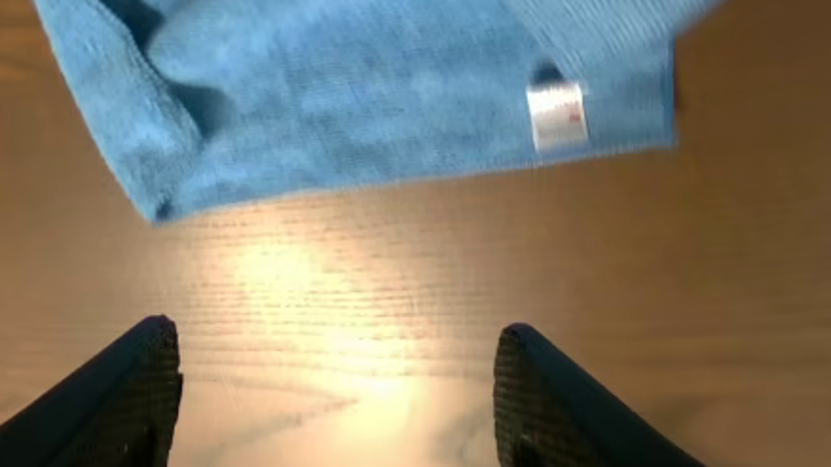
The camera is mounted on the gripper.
<question>Determine whether the small white tag is wider than 2 in.</question>
<answer>no</answer>
<question>How far into the scene is the small white tag, counting from the camera? Round it.</question>
<answer>10 in</answer>
